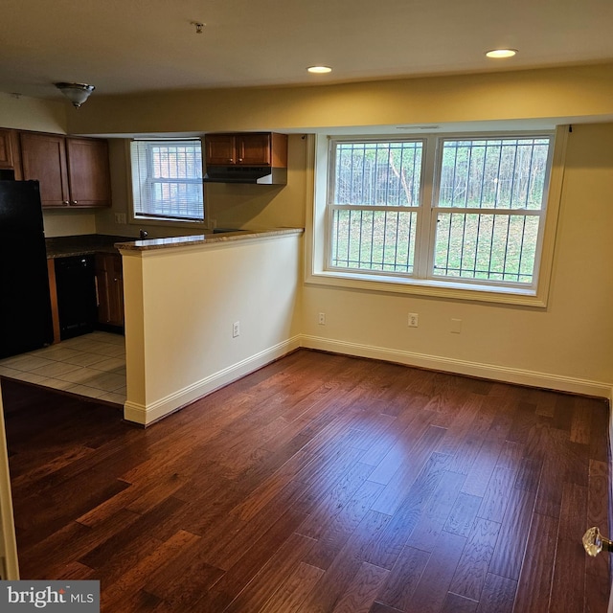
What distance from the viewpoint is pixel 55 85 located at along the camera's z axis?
167 inches

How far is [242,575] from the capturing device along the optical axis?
2.08 meters

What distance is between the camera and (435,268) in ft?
15.1

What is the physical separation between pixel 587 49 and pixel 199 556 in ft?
10.7

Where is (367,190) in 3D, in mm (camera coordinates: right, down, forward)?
(555, -1062, 4734)

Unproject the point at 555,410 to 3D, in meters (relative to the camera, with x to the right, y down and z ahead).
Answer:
(1.79, 0.75, 3.74)

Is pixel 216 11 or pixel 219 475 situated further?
pixel 219 475

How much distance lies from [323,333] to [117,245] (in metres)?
2.36

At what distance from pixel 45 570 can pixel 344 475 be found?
148cm

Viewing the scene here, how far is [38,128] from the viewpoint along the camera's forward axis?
4891 millimetres

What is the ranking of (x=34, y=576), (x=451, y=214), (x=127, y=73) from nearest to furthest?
(x=34, y=576)
(x=127, y=73)
(x=451, y=214)

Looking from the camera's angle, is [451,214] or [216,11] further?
[451,214]

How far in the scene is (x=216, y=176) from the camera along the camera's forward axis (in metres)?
4.72

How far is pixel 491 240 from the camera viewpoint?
171 inches

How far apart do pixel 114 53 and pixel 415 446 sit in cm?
303

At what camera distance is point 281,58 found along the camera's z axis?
3.19 meters

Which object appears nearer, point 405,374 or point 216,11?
point 216,11

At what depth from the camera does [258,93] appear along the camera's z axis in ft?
13.8

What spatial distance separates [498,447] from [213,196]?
3502 millimetres

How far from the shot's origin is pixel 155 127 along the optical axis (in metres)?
4.68

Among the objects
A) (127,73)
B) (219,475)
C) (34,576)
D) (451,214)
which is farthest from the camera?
(451,214)

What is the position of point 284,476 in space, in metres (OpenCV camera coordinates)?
(-0.12, 0.92, 2.82)

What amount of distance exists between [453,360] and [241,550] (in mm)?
2766
